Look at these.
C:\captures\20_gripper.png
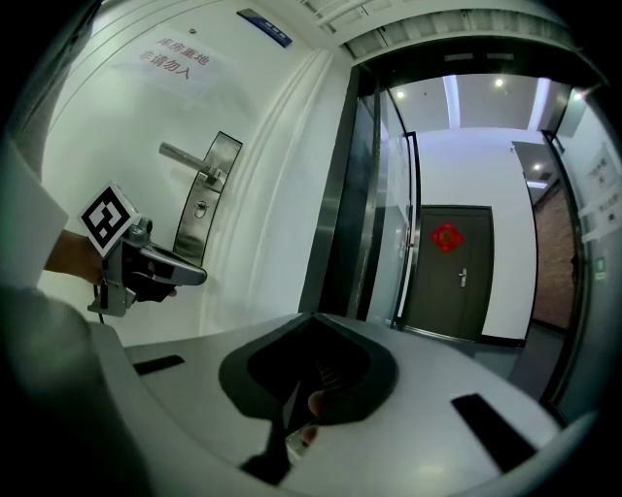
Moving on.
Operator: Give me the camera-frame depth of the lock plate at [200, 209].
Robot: approximately 27.5 cm
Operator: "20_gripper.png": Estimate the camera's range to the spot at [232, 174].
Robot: approximately 31.8 cm
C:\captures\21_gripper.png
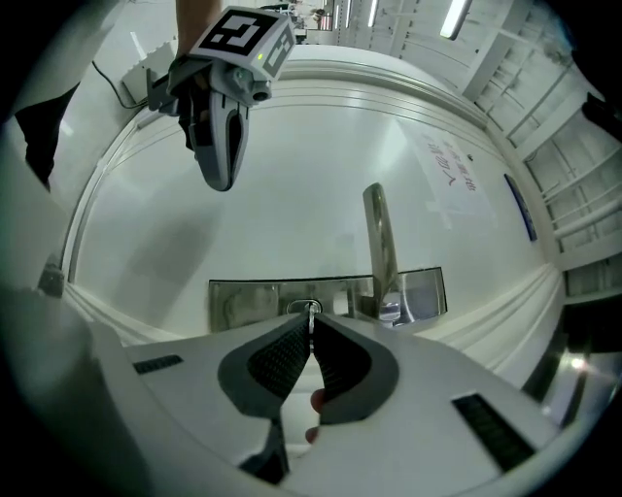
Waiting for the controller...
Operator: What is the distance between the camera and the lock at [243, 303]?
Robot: approximately 16.7 cm
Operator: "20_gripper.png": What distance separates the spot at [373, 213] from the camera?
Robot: approximately 43.8 cm
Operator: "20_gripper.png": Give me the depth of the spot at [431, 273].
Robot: approximately 221.2 cm
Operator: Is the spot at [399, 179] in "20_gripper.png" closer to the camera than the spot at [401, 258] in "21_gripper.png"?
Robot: no
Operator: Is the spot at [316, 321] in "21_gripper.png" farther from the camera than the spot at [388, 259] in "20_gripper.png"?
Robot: no
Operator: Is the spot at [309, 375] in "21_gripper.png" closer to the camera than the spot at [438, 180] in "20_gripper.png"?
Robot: yes
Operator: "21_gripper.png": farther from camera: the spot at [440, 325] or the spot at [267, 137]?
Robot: the spot at [267, 137]
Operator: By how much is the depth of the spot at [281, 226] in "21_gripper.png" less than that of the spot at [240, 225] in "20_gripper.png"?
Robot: 11.2 cm
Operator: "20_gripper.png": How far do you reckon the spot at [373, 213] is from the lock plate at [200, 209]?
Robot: approximately 46.9 cm
